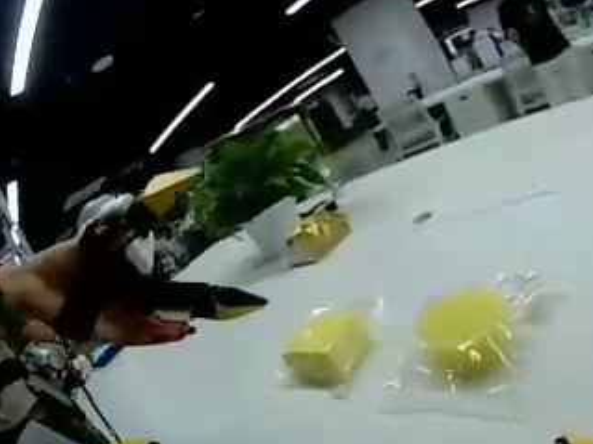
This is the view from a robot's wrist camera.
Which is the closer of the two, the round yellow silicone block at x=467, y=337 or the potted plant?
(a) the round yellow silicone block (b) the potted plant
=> a
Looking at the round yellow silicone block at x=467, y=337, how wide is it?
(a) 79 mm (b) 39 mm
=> a
